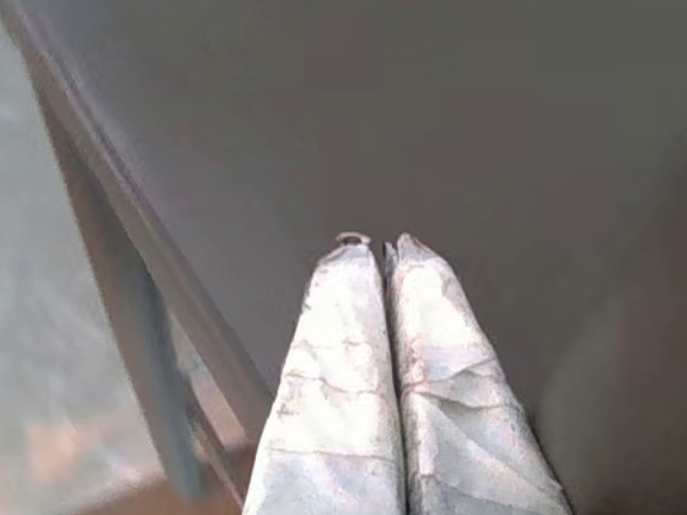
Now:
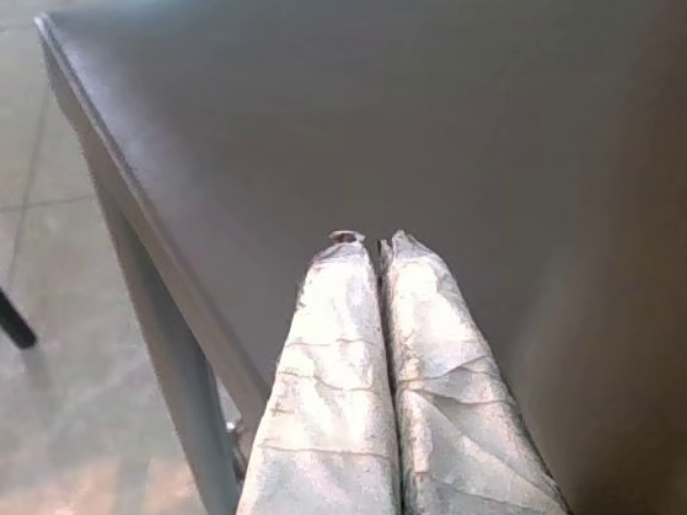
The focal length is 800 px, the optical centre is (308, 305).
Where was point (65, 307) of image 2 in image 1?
out of view
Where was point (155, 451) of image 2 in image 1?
[28, 416]
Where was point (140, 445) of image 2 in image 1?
[10, 414]
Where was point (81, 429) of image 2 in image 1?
out of view
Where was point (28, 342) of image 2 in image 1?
out of view
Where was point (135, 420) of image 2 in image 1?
out of view
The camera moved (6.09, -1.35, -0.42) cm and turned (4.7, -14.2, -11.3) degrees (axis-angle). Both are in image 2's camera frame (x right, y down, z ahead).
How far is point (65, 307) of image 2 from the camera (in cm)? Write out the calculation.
Match in image 1: out of view, so can't triangulate
Depth ≈ 105.6 cm
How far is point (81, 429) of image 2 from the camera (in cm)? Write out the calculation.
Match in image 1: out of view, so can't triangulate
Depth ≈ 91.9 cm
